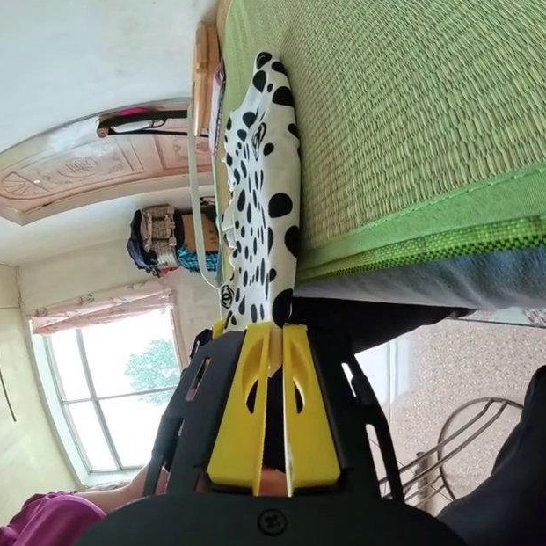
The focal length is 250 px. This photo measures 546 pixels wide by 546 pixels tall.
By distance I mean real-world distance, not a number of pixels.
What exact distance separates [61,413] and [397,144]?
14.303 ft

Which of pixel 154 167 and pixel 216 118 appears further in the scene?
pixel 154 167

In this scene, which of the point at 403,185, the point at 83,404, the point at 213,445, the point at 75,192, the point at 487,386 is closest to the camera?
the point at 213,445

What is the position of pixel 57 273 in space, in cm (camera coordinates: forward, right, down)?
(247.5, -272.3, -17.3)

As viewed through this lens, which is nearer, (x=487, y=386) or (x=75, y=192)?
(x=487, y=386)

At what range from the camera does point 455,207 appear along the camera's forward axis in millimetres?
93

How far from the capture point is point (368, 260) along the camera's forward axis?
0.542 ft

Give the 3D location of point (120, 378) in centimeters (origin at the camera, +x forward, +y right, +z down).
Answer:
(275.2, -208.8, 131.4)

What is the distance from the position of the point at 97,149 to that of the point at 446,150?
1.824 m

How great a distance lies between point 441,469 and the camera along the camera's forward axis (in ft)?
2.163

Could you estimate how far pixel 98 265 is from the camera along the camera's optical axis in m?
2.627

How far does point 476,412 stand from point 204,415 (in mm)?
992

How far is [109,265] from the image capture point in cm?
266.4

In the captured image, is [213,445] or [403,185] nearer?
[213,445]

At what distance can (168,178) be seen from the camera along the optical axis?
1.953 metres

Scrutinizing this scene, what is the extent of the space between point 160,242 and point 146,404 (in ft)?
7.531

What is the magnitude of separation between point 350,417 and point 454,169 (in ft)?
0.369

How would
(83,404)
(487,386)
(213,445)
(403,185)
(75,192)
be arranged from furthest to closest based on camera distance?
(83,404), (75,192), (487,386), (403,185), (213,445)

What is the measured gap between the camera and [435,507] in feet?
2.049

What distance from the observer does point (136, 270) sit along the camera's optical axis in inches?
107.96

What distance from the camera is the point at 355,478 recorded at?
4.6 cm

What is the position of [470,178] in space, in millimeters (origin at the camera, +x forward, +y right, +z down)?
(83, 81, -45)

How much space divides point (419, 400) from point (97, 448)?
4275 mm
